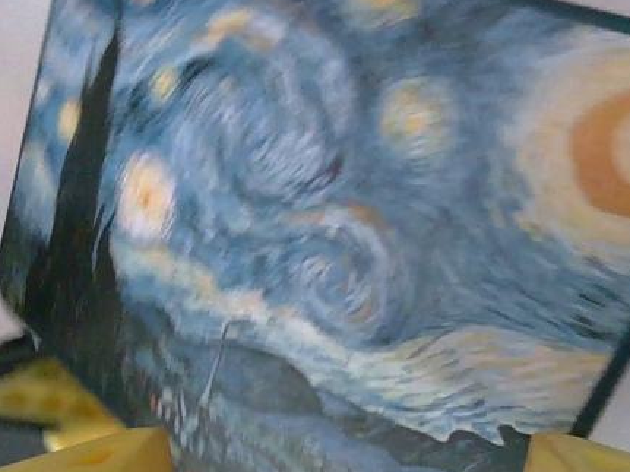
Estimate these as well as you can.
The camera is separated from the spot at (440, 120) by 0.10 meters.
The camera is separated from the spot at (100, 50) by 0.16 meters.
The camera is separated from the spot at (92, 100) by 0.16 meters.
